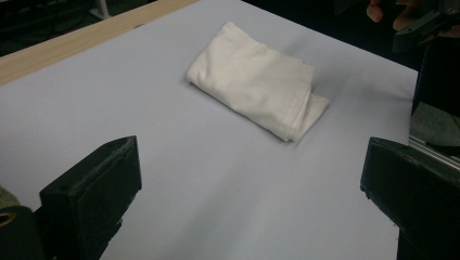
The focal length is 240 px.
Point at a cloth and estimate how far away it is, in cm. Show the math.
Pixel: (255, 81)
Edges: (206, 48), (319, 116)
Span in pixels = √((319 - 206)² + (116 - 48)²) = 132 px
Real span ≈ 20.0 cm
Distance = focal length · real span / span in pixels = 240 · 20.0 / 132 = 36.4 cm
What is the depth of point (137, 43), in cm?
41.4
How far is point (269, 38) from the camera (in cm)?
49.2
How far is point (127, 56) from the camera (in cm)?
38.6
